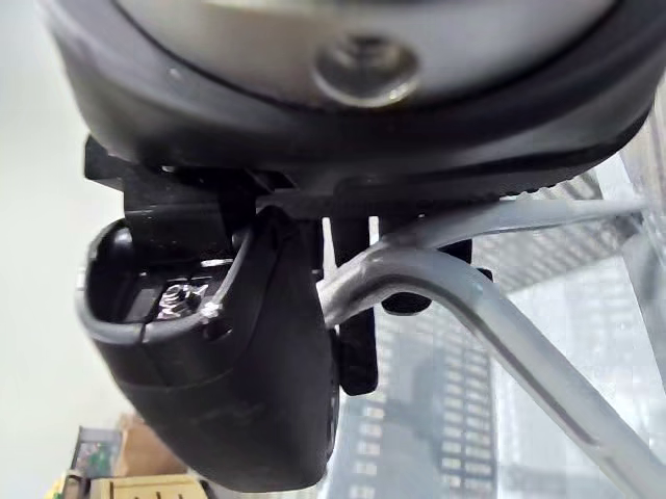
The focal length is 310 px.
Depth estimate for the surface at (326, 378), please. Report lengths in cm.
roughly 8.3 centimetres
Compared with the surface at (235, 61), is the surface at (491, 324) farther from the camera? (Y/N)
Y
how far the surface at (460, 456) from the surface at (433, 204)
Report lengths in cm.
roughly 29.1 centimetres
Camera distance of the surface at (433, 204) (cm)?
roughly 8.7 centimetres
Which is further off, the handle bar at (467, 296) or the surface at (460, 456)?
the surface at (460, 456)
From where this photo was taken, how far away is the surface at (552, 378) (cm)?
roughly 8.3 centimetres
